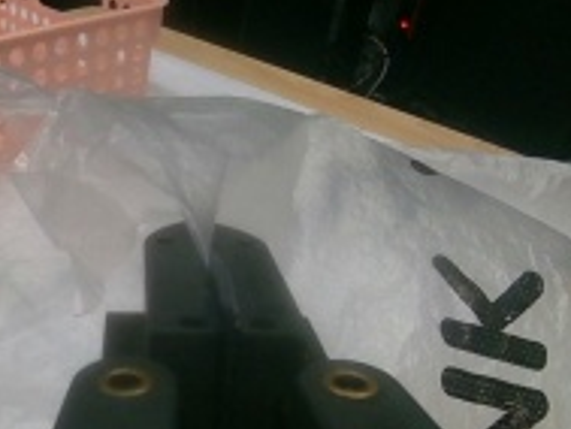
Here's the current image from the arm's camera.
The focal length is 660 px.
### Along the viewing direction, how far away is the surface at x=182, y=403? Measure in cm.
8 cm.

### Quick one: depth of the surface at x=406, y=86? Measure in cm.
Around 205 cm.

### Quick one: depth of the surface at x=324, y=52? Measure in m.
That's 1.88 m.

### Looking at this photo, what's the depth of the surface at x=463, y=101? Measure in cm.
The surface at x=463, y=101 sits about 193 cm away.

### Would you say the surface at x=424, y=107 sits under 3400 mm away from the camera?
Yes.

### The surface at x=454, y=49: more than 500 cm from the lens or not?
No.

